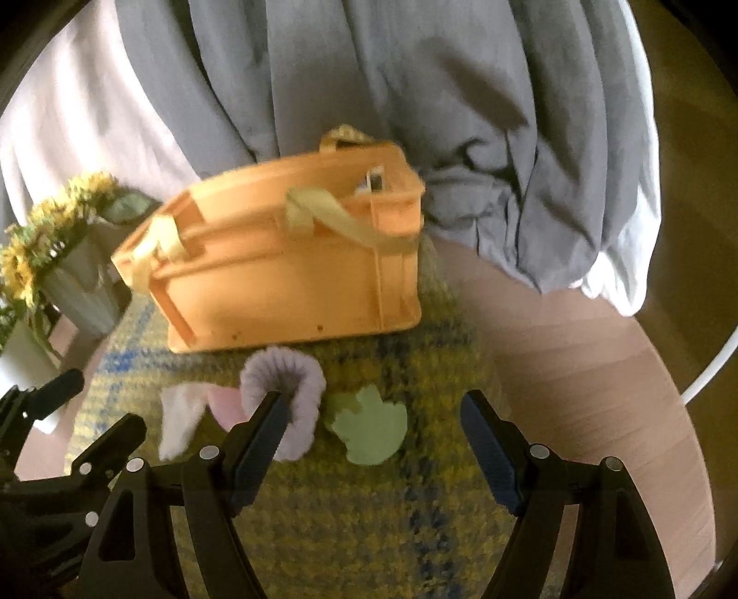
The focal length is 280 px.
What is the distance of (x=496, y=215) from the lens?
1.184 feet

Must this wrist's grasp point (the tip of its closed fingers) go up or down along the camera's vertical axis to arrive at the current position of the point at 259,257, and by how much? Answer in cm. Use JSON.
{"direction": "up", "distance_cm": 8.4}

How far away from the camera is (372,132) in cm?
32.1

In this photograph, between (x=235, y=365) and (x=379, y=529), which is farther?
(x=235, y=365)

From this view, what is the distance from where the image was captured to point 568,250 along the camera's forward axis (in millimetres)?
264

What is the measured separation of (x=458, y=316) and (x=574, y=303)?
0.167 meters

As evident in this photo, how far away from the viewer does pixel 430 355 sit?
0.255 m

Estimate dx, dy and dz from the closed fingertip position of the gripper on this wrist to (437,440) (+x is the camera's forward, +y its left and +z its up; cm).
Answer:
(6.8, -4.8, -5.7)

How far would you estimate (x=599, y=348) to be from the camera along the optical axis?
24.2 centimetres

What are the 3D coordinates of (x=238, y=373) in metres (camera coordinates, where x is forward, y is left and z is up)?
(0.254, 0.132, -0.056)

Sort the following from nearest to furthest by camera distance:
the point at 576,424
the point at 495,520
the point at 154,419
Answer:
the point at 495,520
the point at 576,424
the point at 154,419

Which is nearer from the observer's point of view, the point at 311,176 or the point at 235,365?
the point at 235,365

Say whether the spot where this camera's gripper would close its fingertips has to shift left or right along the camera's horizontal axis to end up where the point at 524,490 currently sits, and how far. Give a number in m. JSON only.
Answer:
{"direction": "right", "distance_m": 0.039}

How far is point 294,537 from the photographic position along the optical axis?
149 millimetres

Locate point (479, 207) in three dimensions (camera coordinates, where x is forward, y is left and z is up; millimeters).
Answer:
(347, -145, 149)

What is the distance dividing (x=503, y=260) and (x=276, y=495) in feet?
1.193

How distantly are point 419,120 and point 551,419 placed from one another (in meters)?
0.378

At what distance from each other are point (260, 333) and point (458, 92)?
362 mm

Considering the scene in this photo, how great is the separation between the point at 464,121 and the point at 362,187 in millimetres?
179

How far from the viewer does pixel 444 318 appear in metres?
0.285

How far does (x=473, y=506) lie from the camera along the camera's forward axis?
6.19 inches

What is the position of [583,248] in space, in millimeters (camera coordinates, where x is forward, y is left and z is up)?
(250, -238, 77)

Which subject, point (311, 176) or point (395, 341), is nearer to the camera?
point (395, 341)

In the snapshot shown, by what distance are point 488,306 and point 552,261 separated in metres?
0.101

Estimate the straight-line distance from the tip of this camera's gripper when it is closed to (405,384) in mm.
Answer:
112

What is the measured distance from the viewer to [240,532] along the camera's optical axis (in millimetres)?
148

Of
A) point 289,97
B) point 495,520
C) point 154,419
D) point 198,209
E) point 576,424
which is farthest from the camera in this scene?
point 198,209
